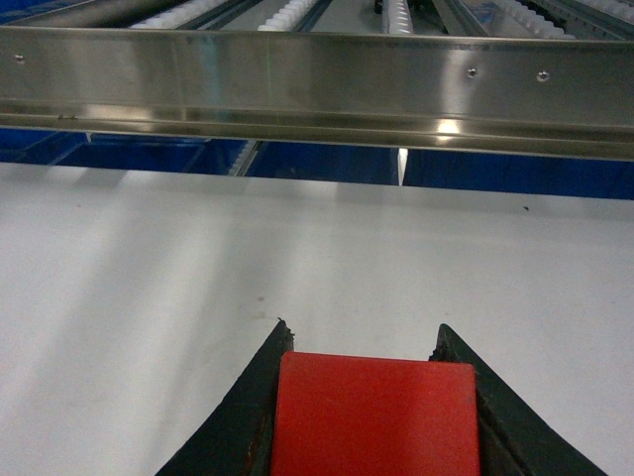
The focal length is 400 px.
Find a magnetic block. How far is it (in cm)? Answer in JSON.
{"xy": [355, 416], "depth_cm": 6.8}
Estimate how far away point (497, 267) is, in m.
0.39
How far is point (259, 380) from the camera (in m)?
0.07
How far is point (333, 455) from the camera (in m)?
0.07
